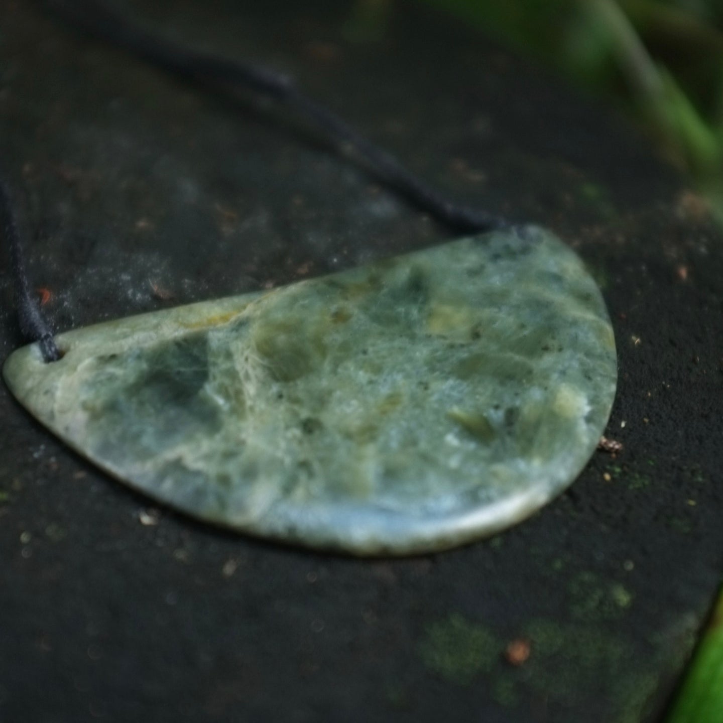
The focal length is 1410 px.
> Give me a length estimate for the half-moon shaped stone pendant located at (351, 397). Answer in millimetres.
63 mm.
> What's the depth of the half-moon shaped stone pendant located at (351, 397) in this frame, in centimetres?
15.5 cm.
